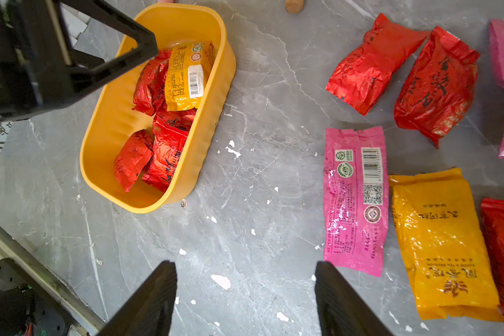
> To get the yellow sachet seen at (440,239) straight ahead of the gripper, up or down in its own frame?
Down.
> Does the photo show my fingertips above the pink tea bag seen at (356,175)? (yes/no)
No.
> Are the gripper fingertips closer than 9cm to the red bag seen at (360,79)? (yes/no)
No.
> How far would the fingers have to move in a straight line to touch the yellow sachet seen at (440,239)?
Approximately 18.7cm.
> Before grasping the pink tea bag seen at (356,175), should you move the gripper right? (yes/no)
Yes.
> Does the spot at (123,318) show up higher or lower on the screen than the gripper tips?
Lower.
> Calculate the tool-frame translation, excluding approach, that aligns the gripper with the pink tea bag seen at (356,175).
10.6cm to the right, 3.0cm down.
